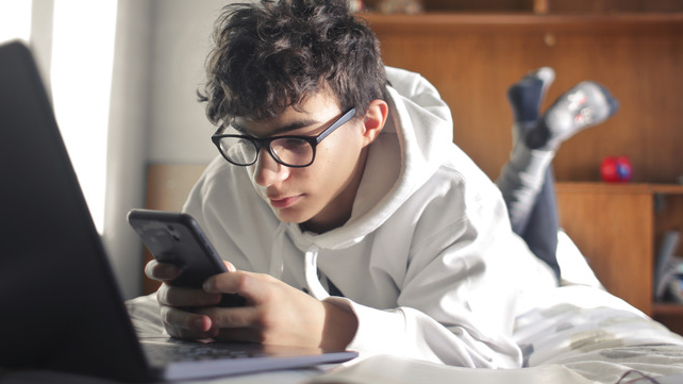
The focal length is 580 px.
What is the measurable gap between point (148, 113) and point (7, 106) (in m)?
1.06

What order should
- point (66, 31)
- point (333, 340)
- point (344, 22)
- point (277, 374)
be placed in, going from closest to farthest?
1. point (277, 374)
2. point (333, 340)
3. point (344, 22)
4. point (66, 31)

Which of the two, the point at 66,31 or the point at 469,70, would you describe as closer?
the point at 66,31

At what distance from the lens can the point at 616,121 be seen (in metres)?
2.23

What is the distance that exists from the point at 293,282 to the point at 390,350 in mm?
432

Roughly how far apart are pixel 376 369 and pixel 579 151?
203 cm

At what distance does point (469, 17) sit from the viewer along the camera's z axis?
1.94 meters

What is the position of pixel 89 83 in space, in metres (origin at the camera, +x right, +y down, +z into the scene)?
(-0.58, -0.25, 1.33)

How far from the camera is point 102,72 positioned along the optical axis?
1.35 m

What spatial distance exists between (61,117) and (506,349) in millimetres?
1048

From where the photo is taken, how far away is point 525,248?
144 cm

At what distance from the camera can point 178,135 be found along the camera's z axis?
4.39ft

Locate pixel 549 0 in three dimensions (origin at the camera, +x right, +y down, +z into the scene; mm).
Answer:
(789, -727, 2242)

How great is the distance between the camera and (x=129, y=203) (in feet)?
4.43

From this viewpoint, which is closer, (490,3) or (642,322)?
(642,322)

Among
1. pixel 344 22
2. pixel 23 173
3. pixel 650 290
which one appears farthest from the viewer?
pixel 650 290

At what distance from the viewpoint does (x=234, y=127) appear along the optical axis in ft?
3.00

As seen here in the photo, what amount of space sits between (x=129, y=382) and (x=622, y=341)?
812 mm

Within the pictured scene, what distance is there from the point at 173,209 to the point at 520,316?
805mm

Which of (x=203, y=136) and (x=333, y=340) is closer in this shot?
(x=333, y=340)

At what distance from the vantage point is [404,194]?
0.95m

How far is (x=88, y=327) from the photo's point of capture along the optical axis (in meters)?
0.40

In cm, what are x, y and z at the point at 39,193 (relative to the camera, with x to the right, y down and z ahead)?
(-19, 0, 36)
